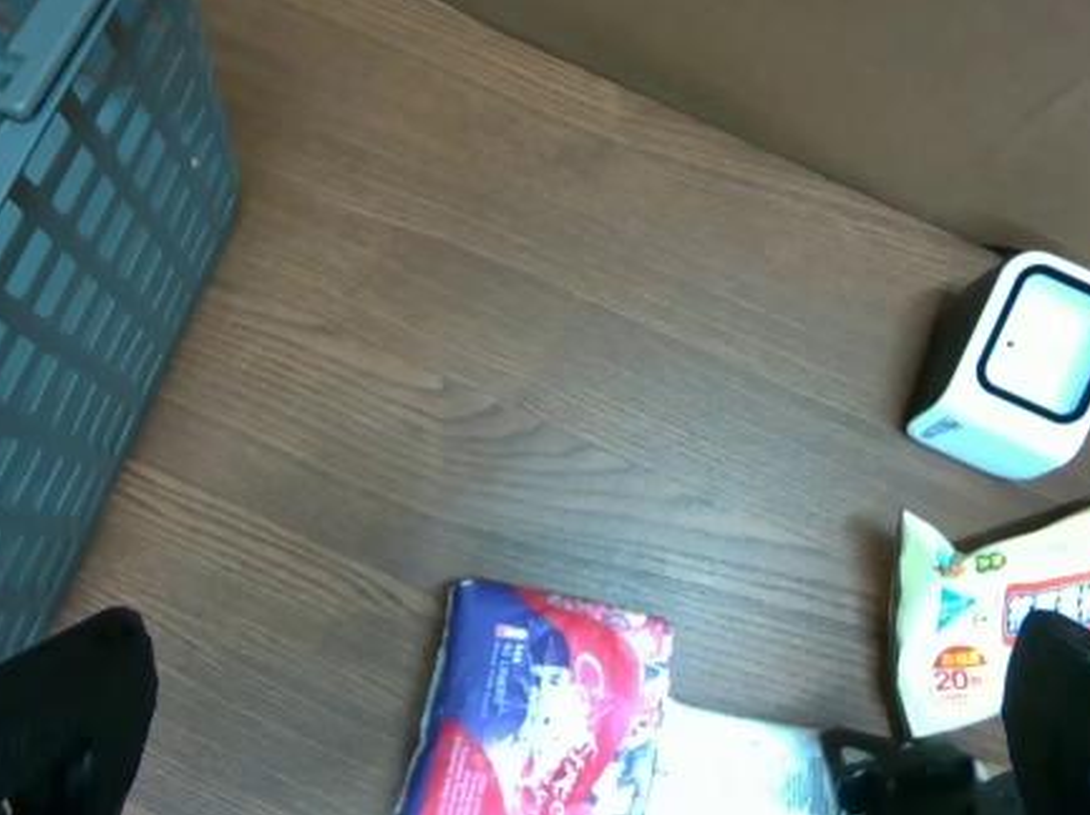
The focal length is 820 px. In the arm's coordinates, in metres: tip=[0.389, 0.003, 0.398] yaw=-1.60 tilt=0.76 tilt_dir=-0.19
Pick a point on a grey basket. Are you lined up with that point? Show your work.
Grey basket: at (1, 177)
Where the gripper would land, going straight down: (459, 623)
Gap right in the image ≈ -0.154 m
Gap up in the image ≈ 0.132 m
Image right, in the arm's axes = (cos(yaw), sin(yaw)) = (cos(-1.60), sin(-1.60)) = (-0.029, -1.000)
Image up, in the arm's axes = (-sin(yaw), cos(yaw)) = (1.000, -0.029)
Move = gap right × image right + gap up × image up = -0.154 × (-0.029, -1.000) + 0.132 × (1.000, -0.029) = (0.136, 0.150) m
Goal = tip + move = (0.389, 0.003) + (0.136, 0.150) = (0.525, 0.153) m
Length of the move = √(0.136² + 0.150²) = 0.202 m
Lined up (within 0.02 m)? 0.202 ≥ 0.02, so no
